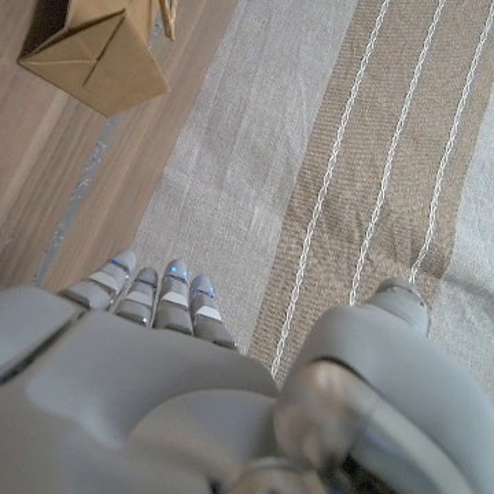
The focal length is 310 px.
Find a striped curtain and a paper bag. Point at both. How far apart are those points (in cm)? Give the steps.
Striped curtain: at (400, 163), depth ≈ 59.4 cm
Paper bag: at (96, 50), depth ≈ 17.2 cm
Difference across the image ≈ 41.7 cm
Depth difference = 59.4 - 17.2 = 42.2 cm
Distance = √(difference across the image² + depth difference²) = √(41.7² + 42.2²) = 59.3 cm
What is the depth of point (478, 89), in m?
0.627
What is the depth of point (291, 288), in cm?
55.7
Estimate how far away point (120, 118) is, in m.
0.297
